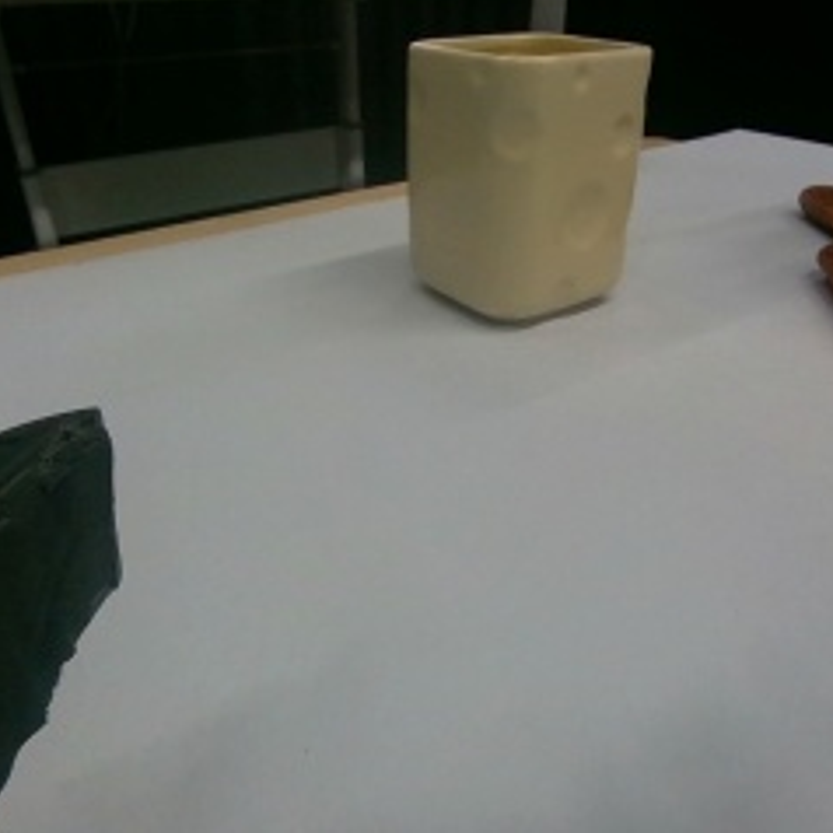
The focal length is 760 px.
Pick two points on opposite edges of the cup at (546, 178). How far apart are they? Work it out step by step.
True size ~ 10.0 cm
Endpoints: (407, 178), (635, 178)
Size in the image = 635 - 407 = 228 px
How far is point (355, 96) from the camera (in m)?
1.828
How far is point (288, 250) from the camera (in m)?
0.435
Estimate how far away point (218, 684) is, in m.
0.176
